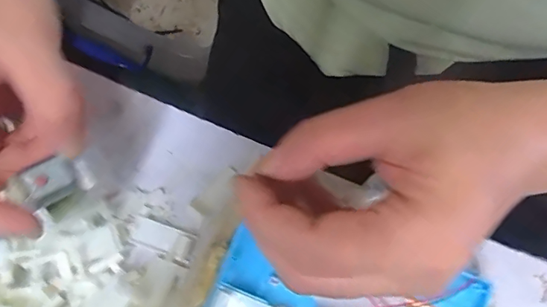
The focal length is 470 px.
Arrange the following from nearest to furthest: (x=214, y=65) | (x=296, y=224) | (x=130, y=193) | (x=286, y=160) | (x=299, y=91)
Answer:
(x=296, y=224)
(x=286, y=160)
(x=130, y=193)
(x=299, y=91)
(x=214, y=65)

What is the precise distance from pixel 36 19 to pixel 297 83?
0.294 m

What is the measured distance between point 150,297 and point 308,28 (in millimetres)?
242

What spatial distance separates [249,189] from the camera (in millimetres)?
177

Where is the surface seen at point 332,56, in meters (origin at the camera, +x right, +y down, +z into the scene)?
(0.047, -0.079, 0.384)

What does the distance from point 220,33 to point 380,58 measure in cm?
21.5

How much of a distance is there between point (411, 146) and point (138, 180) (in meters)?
0.193

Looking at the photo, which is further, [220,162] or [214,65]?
[214,65]

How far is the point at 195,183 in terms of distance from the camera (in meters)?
0.307

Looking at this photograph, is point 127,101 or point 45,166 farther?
point 127,101

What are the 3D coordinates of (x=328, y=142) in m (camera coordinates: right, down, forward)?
(0.021, -0.004, 0.186)

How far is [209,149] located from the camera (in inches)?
12.36

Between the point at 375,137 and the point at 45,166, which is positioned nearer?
the point at 375,137

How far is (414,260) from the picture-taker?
161mm

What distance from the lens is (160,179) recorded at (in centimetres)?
30.8

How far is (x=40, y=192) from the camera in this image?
20.3cm

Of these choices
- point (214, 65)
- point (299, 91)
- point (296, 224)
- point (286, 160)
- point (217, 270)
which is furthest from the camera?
point (214, 65)

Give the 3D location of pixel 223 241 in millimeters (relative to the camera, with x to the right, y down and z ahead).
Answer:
(-27, 48, 257)

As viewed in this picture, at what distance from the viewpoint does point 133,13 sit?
908 millimetres

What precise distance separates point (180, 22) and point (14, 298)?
0.735 meters

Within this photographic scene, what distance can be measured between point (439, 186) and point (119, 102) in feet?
0.746

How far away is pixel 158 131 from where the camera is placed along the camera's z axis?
0.316 meters

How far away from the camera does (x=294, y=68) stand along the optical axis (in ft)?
1.518
